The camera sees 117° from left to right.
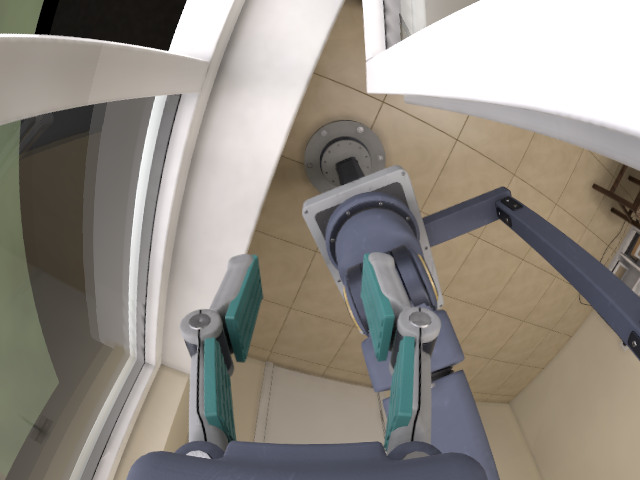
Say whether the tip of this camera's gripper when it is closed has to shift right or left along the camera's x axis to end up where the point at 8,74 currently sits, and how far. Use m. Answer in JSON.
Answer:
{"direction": "left", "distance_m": 0.159}

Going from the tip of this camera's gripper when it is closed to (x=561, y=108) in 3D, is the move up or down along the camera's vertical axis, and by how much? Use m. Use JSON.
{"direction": "up", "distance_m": 0.060}

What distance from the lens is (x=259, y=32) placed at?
407mm

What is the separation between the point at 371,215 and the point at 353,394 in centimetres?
196.0

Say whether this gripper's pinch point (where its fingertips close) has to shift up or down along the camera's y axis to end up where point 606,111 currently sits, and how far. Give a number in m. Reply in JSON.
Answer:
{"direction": "up", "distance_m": 0.054}

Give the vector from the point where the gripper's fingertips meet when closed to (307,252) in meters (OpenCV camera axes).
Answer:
(-0.059, 0.040, 1.453)

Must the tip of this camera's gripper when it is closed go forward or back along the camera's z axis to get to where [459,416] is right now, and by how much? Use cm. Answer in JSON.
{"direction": "forward", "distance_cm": 7.8}

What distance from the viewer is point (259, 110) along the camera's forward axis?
465 millimetres

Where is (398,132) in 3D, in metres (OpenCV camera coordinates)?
(0.351, -0.481, 1.316)

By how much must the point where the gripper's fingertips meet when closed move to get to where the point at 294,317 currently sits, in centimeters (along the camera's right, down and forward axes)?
(-14.4, 42.8, 164.8)

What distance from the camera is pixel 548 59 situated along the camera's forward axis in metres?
0.065

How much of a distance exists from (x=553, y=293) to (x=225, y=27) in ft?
7.746

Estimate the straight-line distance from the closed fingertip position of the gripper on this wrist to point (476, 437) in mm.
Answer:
199

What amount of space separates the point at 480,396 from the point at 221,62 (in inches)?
114.87

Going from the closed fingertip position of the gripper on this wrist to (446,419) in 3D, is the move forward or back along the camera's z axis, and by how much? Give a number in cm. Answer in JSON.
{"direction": "forward", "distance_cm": 8.2}

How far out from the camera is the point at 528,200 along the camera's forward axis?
1455 mm

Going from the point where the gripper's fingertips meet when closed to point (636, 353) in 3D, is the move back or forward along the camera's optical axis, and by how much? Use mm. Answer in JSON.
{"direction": "forward", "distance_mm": 31}

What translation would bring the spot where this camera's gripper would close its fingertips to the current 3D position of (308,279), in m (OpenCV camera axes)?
(-0.057, 0.188, 1.527)

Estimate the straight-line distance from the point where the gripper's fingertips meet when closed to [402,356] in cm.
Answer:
5.7

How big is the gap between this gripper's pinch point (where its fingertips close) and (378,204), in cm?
28.2
